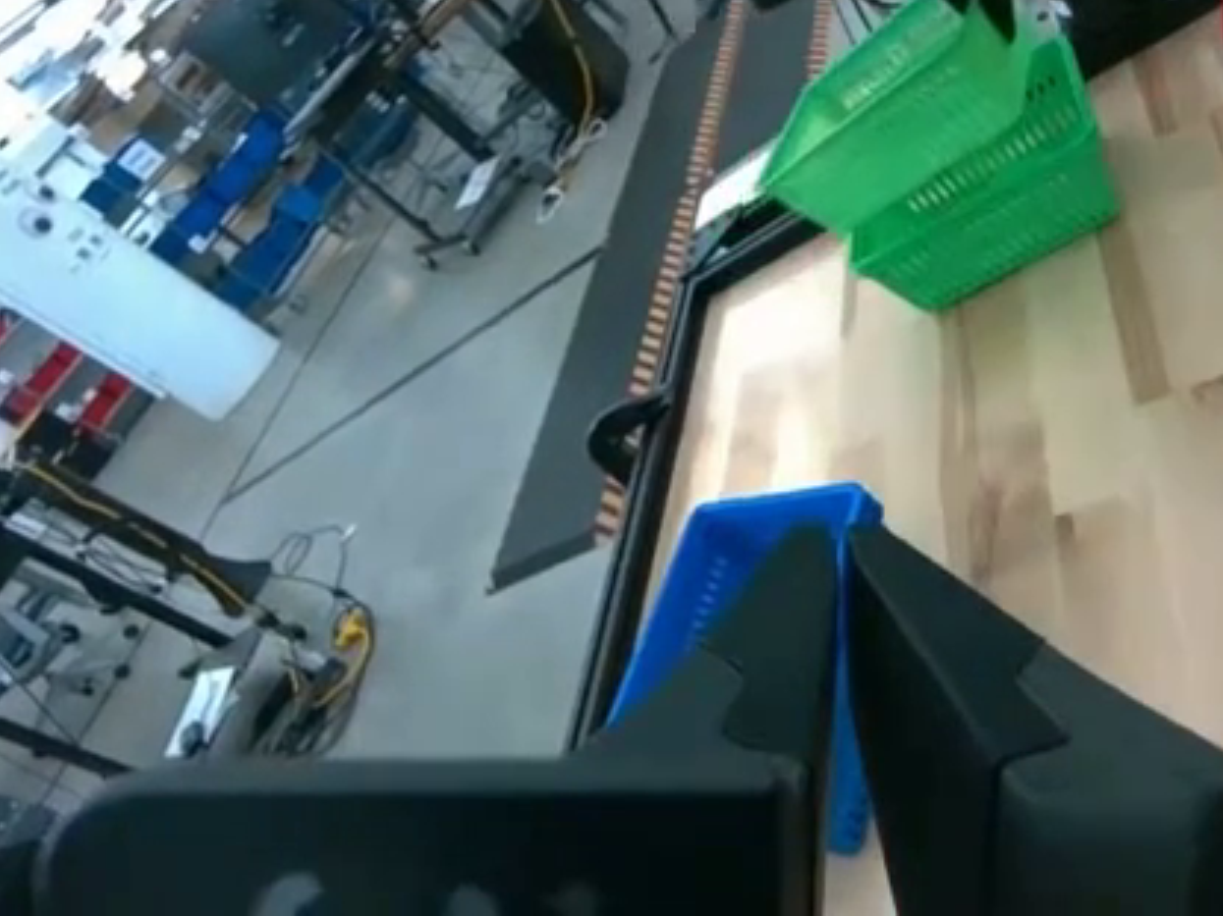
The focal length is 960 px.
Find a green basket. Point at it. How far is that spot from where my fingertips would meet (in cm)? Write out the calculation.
Where the fingertips would meet: at (839, 561), depth: about 11.0 cm
Green basket: at (1021, 198), depth: about 50.6 cm
Ahead = object depth - fingertip depth = 50.6 - 11.0 = 39.6 cm
Right of the fingertips: about 13.3 cm
Down from the fingertips: about -12.3 cm
Distance = sqrt(ahead^2 + right^2 + down^2) = sqrt(39.6^2 + 13.3^2 + (-12.3)^2) = 43.5 cm
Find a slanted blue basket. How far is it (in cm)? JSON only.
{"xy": [732, 531], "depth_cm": 48.1}
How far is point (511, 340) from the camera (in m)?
3.58
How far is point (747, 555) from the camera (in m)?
0.49
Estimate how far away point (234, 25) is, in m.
4.07
